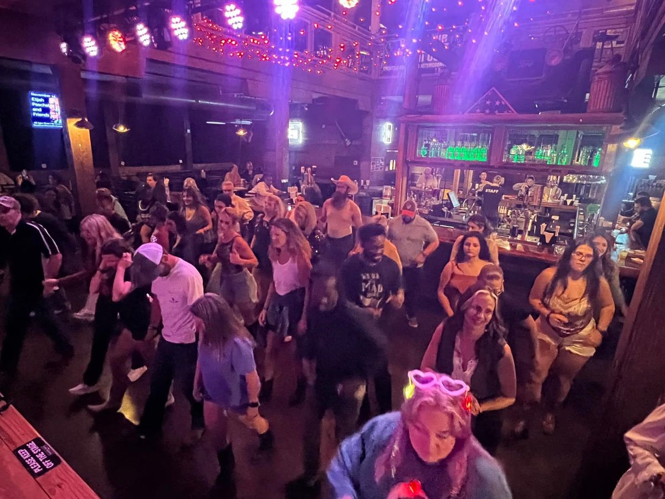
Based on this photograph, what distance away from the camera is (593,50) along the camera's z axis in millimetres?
5035

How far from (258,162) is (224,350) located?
33.4 ft

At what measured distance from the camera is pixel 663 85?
4125mm

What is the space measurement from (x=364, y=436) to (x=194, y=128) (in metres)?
11.2

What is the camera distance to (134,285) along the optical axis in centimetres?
291

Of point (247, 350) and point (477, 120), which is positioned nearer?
point (247, 350)

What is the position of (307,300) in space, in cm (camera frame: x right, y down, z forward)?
(-19, 39, 305)

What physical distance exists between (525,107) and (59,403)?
6.00 m

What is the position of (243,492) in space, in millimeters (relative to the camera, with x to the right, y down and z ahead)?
(-557, 1513, 2459)

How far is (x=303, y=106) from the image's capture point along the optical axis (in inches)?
391

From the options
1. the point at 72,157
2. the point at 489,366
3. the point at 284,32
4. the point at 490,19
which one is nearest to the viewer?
the point at 489,366

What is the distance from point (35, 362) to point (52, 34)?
12.7 feet

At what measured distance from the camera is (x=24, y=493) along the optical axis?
92.2 inches

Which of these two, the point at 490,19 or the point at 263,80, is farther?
the point at 263,80

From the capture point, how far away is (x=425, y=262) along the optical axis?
15.4 feet

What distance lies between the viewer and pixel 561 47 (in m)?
6.68

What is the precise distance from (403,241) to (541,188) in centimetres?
238

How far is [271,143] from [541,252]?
758 cm

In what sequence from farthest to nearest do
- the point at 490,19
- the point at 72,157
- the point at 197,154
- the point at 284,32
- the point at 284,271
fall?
the point at 197,154
the point at 284,32
the point at 72,157
the point at 490,19
the point at 284,271

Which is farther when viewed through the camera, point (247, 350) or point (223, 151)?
point (223, 151)

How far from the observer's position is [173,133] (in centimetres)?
1064

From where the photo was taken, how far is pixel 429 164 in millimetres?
5508

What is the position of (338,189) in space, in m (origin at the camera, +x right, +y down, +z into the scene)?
(0.06, -0.60, 3.94)
